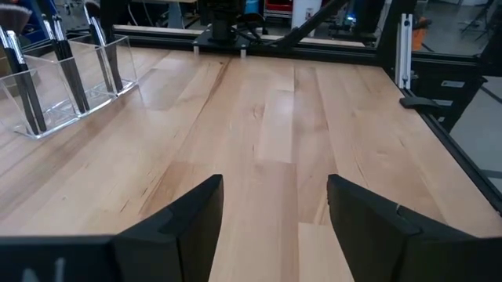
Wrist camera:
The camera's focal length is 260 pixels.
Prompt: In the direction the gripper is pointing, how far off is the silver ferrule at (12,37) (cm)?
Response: About 22.5 centimetres

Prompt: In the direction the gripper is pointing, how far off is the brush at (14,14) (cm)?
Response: About 23.5 centimetres

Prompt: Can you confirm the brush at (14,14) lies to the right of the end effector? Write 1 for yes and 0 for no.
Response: 0

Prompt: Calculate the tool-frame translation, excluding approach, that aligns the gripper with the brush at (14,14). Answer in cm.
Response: 29.2 centimetres to the left, 9.7 centimetres up

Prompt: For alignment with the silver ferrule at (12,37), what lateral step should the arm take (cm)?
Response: 29.5 centimetres to the left

